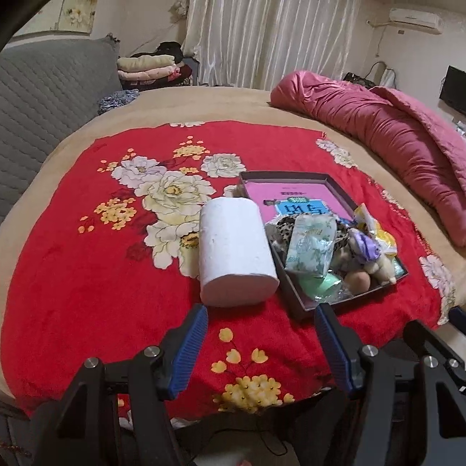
Tell me the width of the white paper roll in the real world.
Answer: Best guess: 8.1 centimetres.
Find the depth of the pink quilt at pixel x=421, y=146.
Answer: Roughly 56.7 centimetres.
what is distance between the red flowered blanket at pixel x=106, y=272 and the pink quilt at pixel x=421, y=146
Answer: Around 94.0 centimetres, point to point.
Sanity check: how long is the white paper roll really?
Answer: About 13.9 centimetres, I think.
What depth would a depth sensor at the camera report for the white paper roll?
Answer: 22.0 centimetres, roughly.
